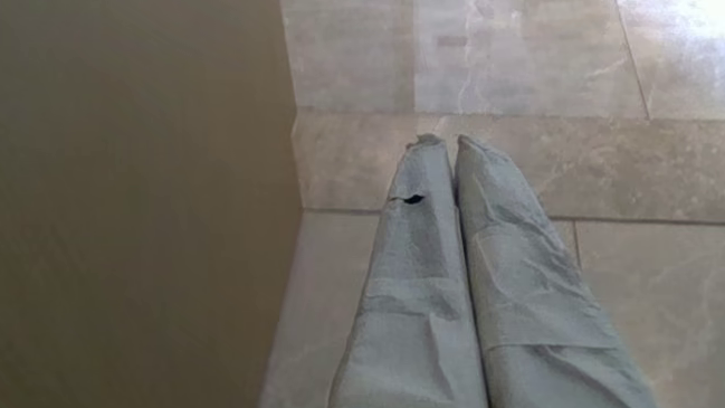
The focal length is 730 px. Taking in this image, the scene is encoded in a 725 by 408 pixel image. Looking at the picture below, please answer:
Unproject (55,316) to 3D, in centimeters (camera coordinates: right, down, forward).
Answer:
(-17.5, 6.4, 42.1)

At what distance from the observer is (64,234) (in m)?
0.426

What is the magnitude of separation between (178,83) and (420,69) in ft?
2.689

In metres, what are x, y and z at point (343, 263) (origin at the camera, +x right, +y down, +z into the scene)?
(-0.026, 0.083, 1.026)

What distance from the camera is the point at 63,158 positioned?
424mm

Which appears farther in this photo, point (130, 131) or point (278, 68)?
point (278, 68)

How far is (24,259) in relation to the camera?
388 mm

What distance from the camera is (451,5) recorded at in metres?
1.535

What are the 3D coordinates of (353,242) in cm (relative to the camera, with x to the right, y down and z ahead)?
(-1.2, 5.5, 105.4)

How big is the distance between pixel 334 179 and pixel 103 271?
0.691 metres

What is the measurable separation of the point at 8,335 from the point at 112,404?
0.138 metres

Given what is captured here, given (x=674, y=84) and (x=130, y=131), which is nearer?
(x=130, y=131)

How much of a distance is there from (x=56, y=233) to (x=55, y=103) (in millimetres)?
73

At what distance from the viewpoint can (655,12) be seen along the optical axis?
147.3 cm

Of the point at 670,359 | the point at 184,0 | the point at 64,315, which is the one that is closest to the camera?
the point at 64,315

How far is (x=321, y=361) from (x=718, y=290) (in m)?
0.530

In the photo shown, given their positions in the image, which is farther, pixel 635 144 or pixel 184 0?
pixel 635 144

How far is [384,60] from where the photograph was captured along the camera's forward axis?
1396mm

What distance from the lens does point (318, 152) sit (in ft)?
3.947

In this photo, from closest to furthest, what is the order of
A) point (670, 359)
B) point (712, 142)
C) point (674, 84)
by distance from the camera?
point (670, 359)
point (712, 142)
point (674, 84)

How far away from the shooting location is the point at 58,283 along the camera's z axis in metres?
0.422

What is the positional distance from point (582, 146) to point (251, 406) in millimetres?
675

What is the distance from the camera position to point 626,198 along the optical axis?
108.5cm
